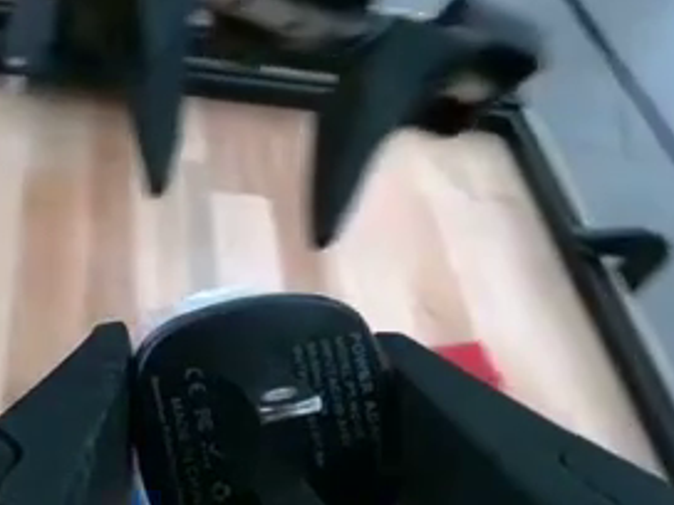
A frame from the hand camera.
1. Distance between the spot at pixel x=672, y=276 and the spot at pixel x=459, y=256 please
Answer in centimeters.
174.7 cm.
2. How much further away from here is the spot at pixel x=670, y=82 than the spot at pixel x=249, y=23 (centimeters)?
264.6 cm.
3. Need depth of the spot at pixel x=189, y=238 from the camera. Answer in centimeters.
54.2 cm.
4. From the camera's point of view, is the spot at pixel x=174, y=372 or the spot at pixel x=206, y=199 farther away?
The spot at pixel x=206, y=199.
